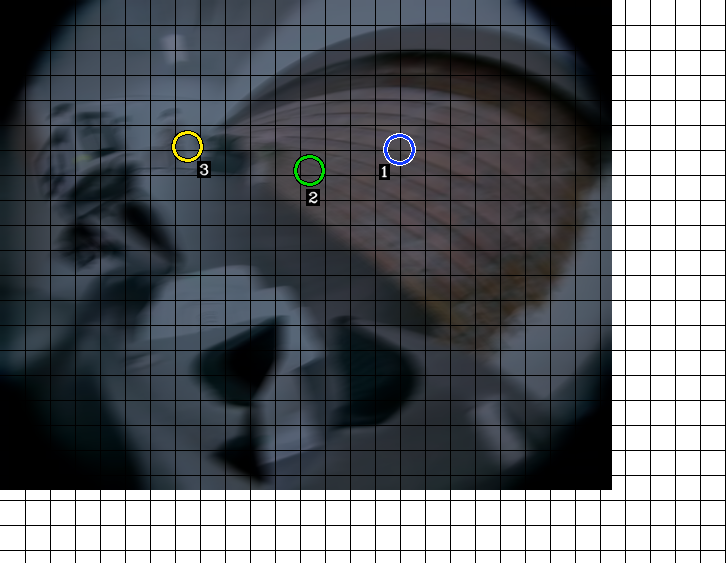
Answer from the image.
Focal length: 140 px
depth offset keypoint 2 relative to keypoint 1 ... 0.274 m
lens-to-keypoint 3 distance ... 2.721 m
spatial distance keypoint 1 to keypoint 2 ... 0.372 m
